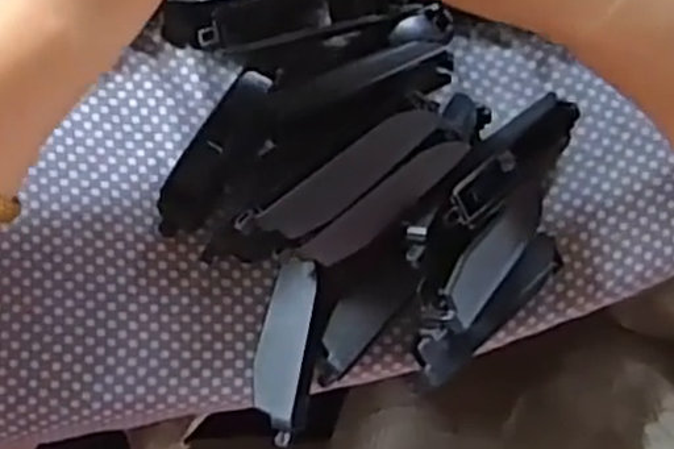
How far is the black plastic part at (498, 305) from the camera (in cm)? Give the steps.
Edge pixels: (416, 359), (543, 231)
True size ~ 6.5 cm
Size in pixels = sqrt((543 - 416)**2 + (359 - 231)**2) = 180 px
Focal length ~ 870 px
Distance from the camera = focal length * true size / size in pixels = 870 * 6.5 / 180 = 31.4 cm
